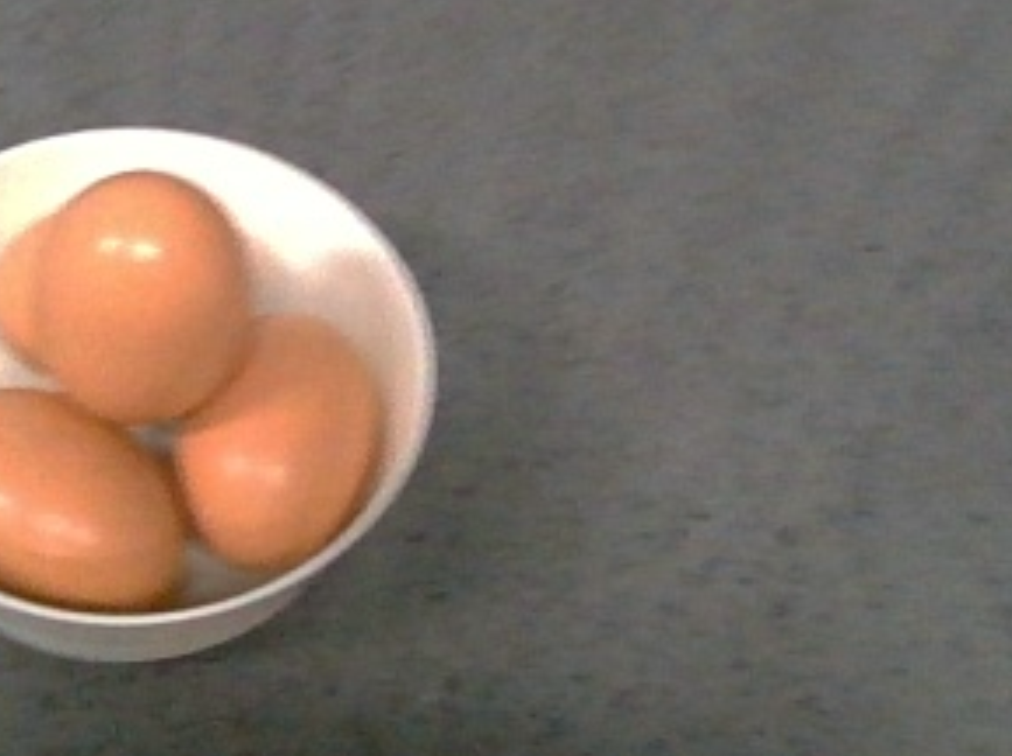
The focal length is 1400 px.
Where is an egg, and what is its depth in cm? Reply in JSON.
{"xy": [71, 509], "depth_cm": 25.9}
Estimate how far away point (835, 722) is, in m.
0.296
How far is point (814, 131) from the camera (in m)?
0.427
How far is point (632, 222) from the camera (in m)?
0.387
